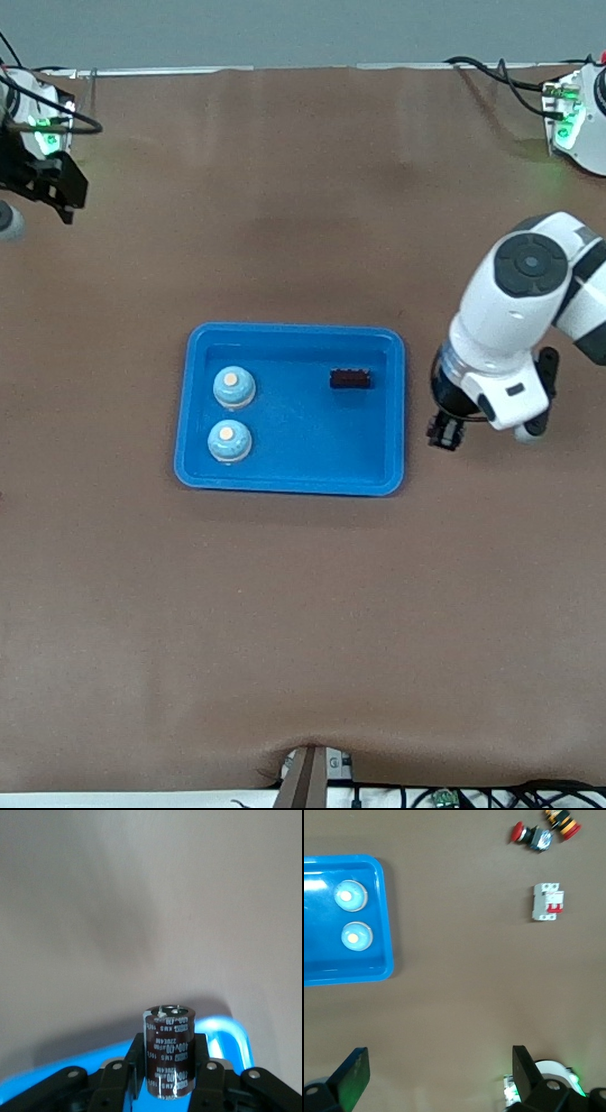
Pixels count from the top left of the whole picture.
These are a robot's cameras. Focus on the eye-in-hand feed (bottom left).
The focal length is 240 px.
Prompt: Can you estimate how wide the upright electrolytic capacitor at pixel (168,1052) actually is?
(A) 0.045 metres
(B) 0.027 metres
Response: B

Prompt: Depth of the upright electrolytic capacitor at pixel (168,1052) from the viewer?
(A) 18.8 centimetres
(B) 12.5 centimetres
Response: B

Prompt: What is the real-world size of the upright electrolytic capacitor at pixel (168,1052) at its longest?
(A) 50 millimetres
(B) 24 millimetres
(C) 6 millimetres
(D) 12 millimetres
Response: A

